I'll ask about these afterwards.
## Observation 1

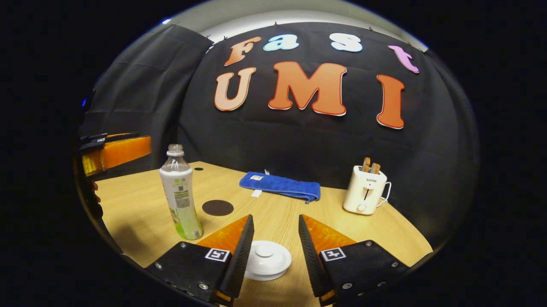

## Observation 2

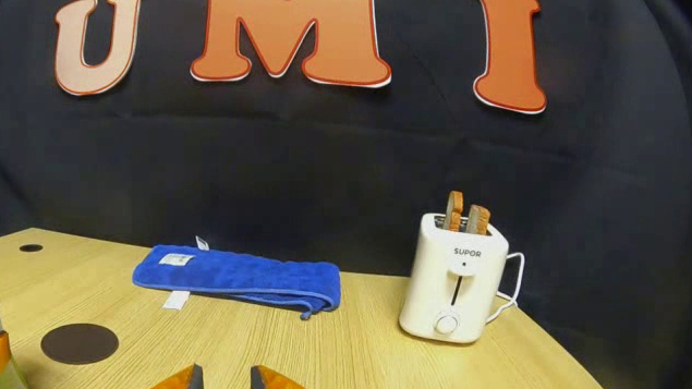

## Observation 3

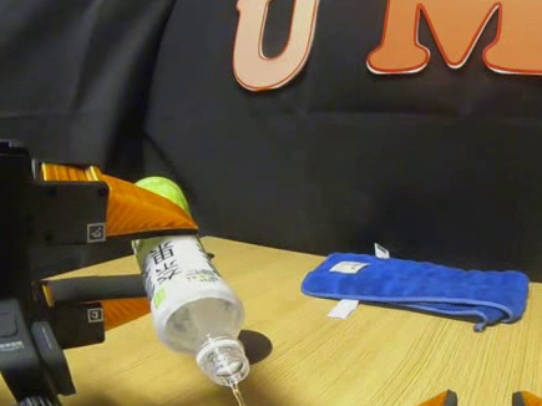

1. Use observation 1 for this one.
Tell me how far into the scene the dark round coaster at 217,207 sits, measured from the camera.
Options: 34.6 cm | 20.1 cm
34.6 cm
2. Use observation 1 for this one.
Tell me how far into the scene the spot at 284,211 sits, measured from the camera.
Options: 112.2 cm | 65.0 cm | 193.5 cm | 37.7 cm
37.7 cm
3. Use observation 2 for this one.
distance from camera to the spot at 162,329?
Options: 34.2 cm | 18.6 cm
34.2 cm
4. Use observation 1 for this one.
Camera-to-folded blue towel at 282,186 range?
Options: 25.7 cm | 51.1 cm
51.1 cm
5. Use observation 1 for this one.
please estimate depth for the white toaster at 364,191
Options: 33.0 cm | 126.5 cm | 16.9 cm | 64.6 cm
33.0 cm
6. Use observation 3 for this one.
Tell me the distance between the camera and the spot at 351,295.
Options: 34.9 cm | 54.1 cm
54.1 cm
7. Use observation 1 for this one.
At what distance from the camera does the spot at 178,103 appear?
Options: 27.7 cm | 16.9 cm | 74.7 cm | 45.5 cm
74.7 cm
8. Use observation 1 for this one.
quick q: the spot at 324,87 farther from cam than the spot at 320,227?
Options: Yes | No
Yes
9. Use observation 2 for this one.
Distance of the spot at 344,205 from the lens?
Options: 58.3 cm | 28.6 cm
58.3 cm
